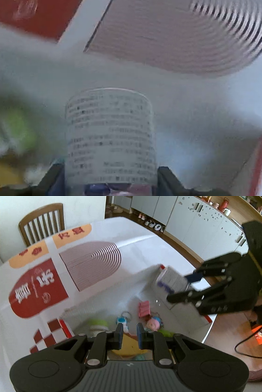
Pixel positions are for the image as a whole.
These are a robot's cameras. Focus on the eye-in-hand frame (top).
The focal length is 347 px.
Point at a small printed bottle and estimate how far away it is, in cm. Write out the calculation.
Pixel: (108, 142)
Endpoints: (64, 168), (157, 168)
Size in the image = 157 - 64 = 93 px
True size ≈ 3.6 cm
Distance from the camera = focal length × true size / size in the image = 347 × 3.6 / 93 = 13.4 cm
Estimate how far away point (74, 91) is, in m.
0.303
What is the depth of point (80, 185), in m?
0.123
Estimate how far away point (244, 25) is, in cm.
42.0
